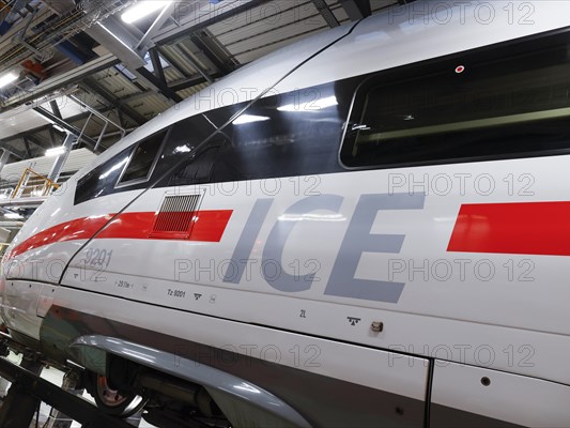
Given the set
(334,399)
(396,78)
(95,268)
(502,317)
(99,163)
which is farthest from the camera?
(99,163)

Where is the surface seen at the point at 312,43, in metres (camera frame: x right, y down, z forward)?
(0.18, -1.11, 2.38)

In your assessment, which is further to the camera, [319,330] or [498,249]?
[319,330]

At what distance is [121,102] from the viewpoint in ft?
33.0

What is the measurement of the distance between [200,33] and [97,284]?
512 centimetres

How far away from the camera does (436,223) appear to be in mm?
1391

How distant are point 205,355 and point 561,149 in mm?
1729

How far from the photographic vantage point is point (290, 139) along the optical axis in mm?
1947

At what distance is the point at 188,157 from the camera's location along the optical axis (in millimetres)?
2379

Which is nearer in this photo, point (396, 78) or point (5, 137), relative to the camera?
point (396, 78)

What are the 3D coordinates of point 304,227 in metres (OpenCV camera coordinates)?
(0.09, 0.06, 1.67)

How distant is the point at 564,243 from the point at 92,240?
255 centimetres

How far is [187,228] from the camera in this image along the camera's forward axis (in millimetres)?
2065

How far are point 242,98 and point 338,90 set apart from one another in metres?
0.69

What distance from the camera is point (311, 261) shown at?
1593mm

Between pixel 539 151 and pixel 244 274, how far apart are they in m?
1.30

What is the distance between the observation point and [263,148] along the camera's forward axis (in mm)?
2037

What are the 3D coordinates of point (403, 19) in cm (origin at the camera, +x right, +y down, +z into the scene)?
(65, -107, 202)

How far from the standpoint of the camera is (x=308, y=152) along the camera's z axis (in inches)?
72.8

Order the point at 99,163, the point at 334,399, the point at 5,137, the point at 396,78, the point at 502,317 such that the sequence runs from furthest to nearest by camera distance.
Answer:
the point at 5,137 → the point at 99,163 → the point at 396,78 → the point at 334,399 → the point at 502,317

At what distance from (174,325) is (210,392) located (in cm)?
38

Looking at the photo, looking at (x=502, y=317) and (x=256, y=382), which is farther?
(x=256, y=382)

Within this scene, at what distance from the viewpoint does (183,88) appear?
7.56m
